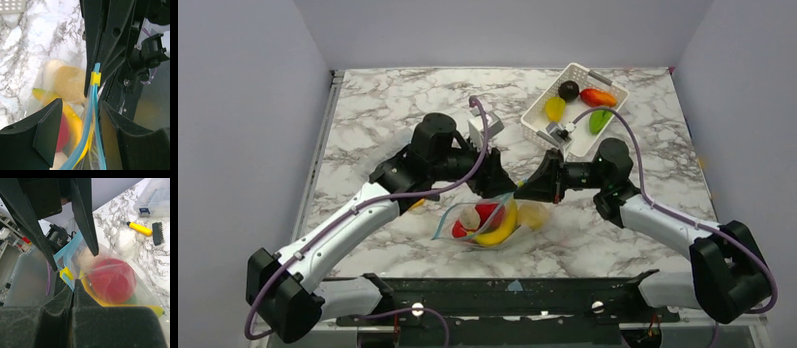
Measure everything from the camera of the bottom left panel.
What distance along the pointing axis separates the jaws from the bit holder at pixel (157,232), in m? A rough figure will do.
Approximately 0.22 metres.
What distance along the pointing axis separates the jaws from the red fruit at pixel (114,281), in m? A rough figure will do.
Approximately 0.04 metres.
Is my end effector aligned on the red fruit at pixel (114,281) inside 0.03 metres?
Nope.
What lateral offset separates the bit holder at pixel (157,232) from the gripper's fingertips, in m? A rough figure will do.
0.21 metres to the right.
